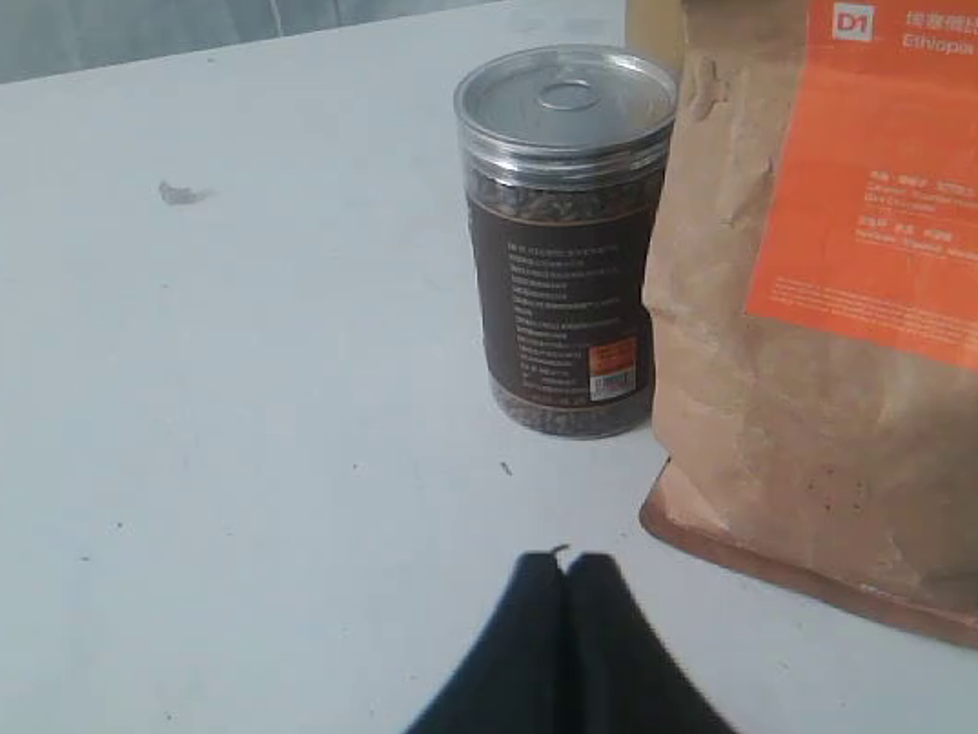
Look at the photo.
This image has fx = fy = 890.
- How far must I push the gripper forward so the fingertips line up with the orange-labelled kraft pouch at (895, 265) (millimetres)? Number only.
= 109
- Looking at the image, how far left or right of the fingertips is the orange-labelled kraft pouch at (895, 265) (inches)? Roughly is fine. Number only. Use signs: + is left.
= -3
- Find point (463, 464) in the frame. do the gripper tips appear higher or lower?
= lower
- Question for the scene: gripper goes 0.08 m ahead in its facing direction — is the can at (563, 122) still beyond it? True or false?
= true
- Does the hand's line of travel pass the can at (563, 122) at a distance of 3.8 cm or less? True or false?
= false
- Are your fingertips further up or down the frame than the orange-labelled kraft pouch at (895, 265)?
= down
